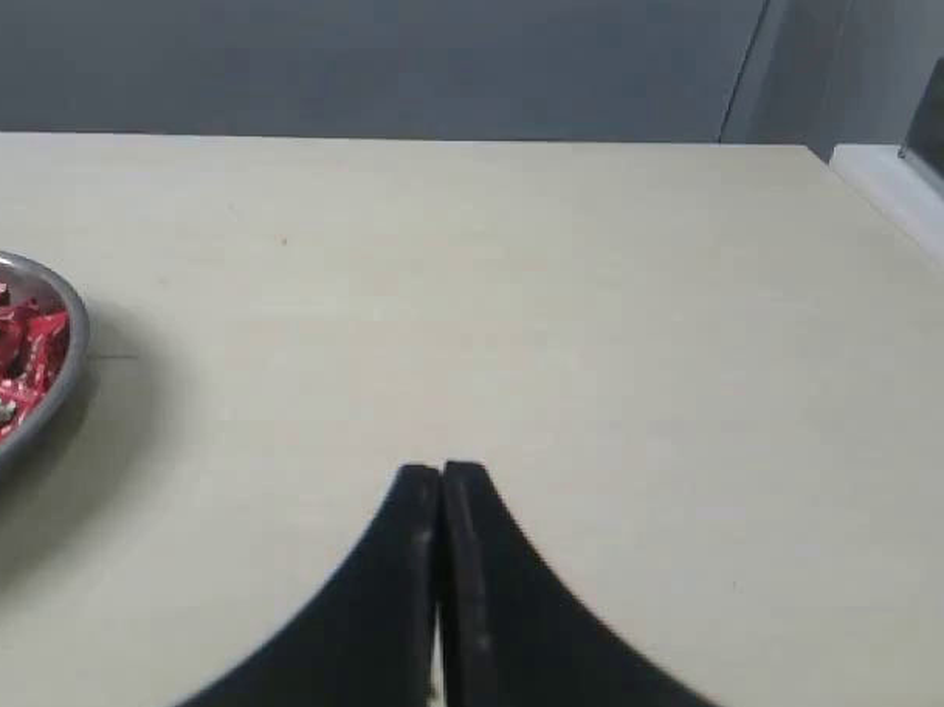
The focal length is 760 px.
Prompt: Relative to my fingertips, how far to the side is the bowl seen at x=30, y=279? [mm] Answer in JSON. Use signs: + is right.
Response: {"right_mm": -218}

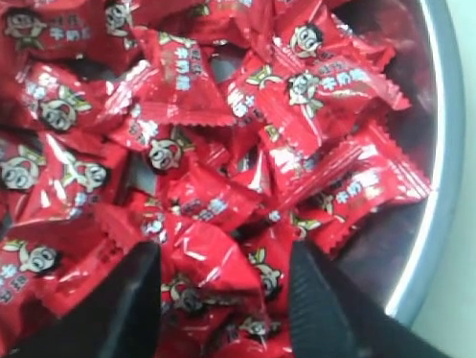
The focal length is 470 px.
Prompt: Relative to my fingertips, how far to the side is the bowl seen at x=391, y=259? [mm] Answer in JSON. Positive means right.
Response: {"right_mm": 48}

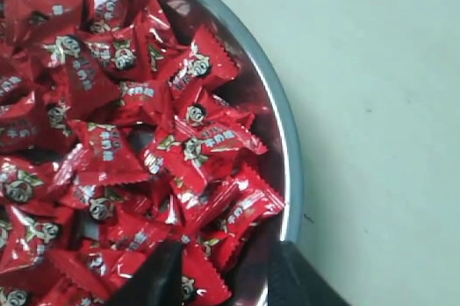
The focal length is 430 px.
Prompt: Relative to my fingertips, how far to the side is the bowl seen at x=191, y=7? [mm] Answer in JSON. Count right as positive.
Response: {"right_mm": -16}

